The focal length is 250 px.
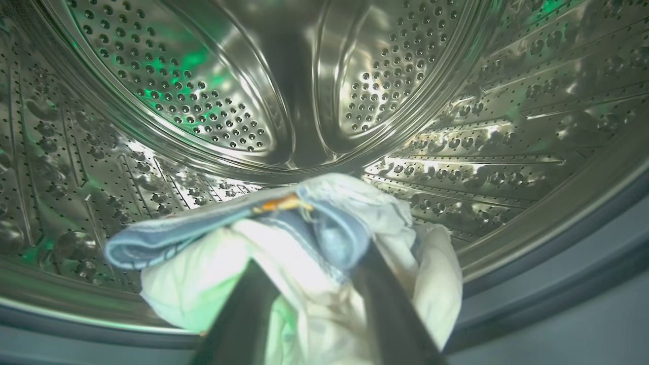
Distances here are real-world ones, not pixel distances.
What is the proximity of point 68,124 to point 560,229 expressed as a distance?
0.394 m

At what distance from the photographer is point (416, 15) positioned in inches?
11.45

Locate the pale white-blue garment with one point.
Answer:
(314, 223)

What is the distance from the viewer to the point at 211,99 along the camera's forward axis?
32.2 centimetres

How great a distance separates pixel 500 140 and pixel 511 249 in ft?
0.499

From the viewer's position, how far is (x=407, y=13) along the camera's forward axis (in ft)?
0.951

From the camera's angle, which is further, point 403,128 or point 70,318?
point 403,128

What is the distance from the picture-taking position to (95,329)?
11.2 centimetres

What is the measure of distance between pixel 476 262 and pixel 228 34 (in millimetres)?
303

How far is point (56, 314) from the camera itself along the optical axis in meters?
0.105

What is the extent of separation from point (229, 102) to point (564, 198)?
338 millimetres

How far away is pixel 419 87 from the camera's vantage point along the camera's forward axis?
329mm

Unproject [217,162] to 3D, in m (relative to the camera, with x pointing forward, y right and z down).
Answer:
(0.365, -0.154, -0.020)

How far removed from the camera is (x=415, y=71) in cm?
32.0

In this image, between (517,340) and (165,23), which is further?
(165,23)

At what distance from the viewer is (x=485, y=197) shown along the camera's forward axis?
0.754 feet

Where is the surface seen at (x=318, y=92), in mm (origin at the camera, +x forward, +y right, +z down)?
(313, -6, -105)

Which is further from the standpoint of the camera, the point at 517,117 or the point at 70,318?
the point at 517,117
